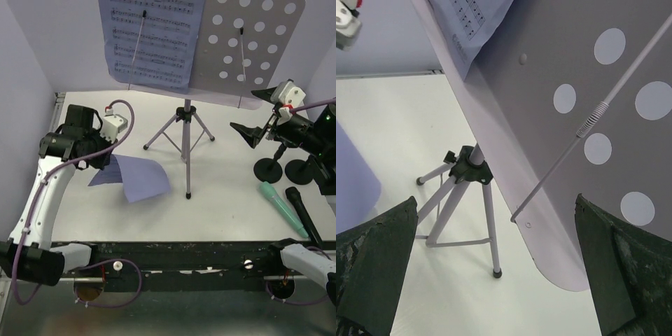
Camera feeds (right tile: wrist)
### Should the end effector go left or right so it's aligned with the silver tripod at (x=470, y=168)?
left

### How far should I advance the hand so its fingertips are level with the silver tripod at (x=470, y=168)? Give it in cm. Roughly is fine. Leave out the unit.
16

